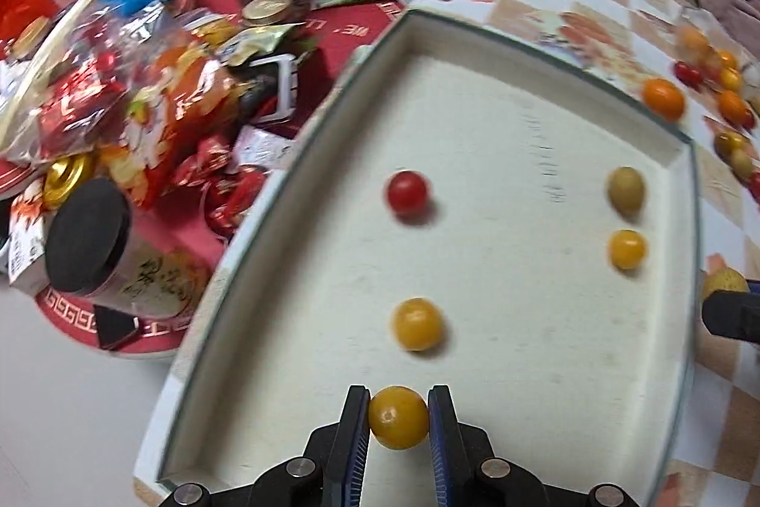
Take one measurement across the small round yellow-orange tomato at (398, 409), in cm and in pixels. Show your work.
Real size: about 2.1 cm
Endpoints: (398, 386), (398, 449)
Size in pixels = 449 - 386 = 63 px
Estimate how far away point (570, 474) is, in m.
0.157
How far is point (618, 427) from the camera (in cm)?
16.3
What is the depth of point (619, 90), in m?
0.179
